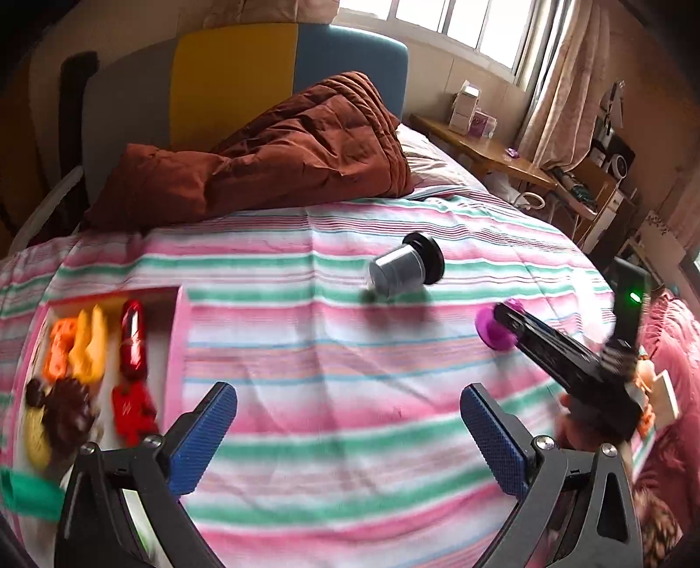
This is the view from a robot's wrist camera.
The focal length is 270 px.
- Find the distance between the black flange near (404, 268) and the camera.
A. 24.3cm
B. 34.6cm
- A
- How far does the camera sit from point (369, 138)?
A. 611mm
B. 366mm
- B
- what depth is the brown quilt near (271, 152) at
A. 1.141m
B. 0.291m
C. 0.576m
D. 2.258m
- B
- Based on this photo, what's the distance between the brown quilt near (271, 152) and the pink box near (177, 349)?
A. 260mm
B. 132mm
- A
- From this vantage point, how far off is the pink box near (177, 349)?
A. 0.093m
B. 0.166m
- B
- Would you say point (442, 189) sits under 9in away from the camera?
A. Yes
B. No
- B
